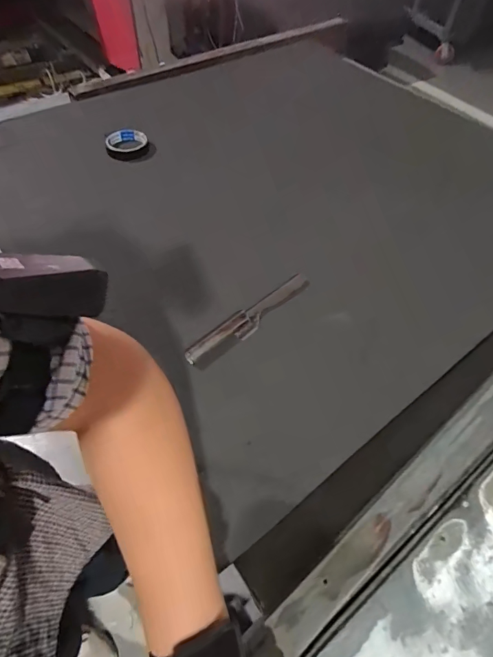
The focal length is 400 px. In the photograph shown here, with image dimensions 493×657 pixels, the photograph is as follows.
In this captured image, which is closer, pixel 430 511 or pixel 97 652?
pixel 430 511

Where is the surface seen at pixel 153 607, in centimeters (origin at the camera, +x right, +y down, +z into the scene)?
(-6.0, 18.0, 26.4)

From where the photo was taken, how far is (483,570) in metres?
0.463

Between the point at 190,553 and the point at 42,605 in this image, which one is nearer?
the point at 190,553

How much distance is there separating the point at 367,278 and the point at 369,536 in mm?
356

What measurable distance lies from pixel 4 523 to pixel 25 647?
0.193 metres

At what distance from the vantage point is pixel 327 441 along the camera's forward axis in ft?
1.582

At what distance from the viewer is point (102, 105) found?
972 millimetres

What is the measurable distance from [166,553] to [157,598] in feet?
0.089

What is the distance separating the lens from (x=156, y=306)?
0.552m

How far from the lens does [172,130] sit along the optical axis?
106.5 cm

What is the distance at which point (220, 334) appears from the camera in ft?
1.808

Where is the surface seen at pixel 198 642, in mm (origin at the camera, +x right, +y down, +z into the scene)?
(-31, 202, 263)

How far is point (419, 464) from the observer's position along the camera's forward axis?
0.453 metres

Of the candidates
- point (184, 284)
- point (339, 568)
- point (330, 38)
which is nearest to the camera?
point (339, 568)

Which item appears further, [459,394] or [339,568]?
[459,394]

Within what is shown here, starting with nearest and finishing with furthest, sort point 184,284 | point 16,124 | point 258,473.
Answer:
point 258,473
point 184,284
point 16,124

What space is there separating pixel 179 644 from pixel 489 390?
450mm

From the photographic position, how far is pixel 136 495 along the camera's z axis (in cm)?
26.8

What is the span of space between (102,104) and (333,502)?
3.306 feet

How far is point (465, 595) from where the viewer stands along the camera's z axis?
448mm

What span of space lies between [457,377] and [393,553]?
0.274 meters

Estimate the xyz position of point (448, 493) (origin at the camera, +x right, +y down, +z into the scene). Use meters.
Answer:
(0.254, 0.207, 0.510)
